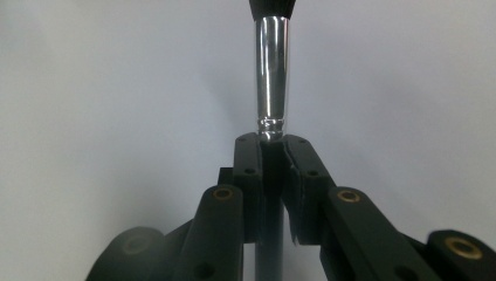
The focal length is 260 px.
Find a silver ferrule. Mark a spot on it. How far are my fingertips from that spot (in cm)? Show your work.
Where the fingertips would meet: at (267, 154), depth ≈ 11.2 cm
Silver ferrule: at (270, 26), depth ≈ 7.7 cm
Ahead = object depth − fingertip depth = 7.7 − 11.2 = -3.5 cm
Right of the fingertips ≈ -0.2 cm
Down from the fingertips ≈ -4.1 cm
Total distance = √(ahead² + right² + down²) = √((-3.5)² + (-0.2)² + (-4.1)²) = 5.4 cm
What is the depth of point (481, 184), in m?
0.14
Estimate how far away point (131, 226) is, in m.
0.15
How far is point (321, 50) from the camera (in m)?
0.19
